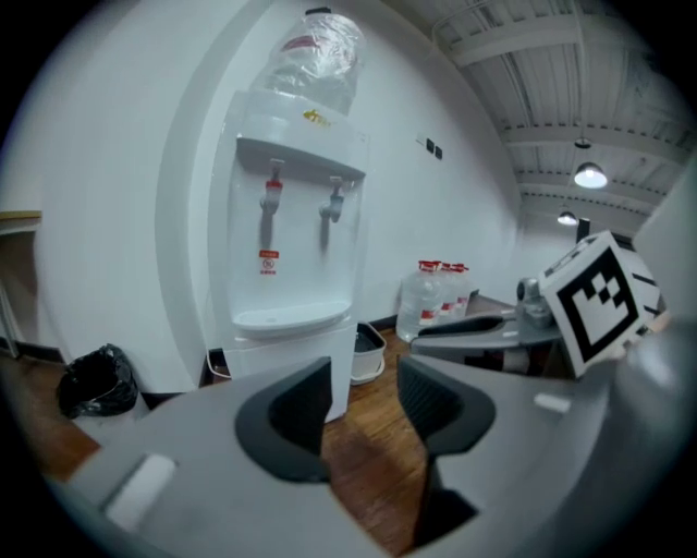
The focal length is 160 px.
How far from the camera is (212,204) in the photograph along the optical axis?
0.584 feet

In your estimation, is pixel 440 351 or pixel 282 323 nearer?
pixel 440 351

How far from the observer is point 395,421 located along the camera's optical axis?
0.441 metres

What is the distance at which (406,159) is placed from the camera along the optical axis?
2.886ft

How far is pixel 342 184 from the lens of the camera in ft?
0.989

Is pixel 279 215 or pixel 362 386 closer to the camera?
pixel 279 215

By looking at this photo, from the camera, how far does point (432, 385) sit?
0.065 m

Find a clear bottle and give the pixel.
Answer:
(316, 53)

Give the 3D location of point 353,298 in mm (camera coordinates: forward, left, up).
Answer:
(363, -6, -49)

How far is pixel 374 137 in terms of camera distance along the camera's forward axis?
2.422 ft

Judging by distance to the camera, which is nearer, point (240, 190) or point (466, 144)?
point (240, 190)

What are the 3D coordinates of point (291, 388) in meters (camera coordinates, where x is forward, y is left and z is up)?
(0.066, 0.028, -0.053)

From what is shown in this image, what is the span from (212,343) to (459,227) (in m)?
1.941

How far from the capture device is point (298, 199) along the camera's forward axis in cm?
27.2

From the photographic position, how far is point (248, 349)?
25.1 cm

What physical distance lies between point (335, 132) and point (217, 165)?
204 millimetres

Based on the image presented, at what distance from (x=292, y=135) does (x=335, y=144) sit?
7.9 cm

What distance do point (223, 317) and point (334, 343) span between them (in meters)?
0.236
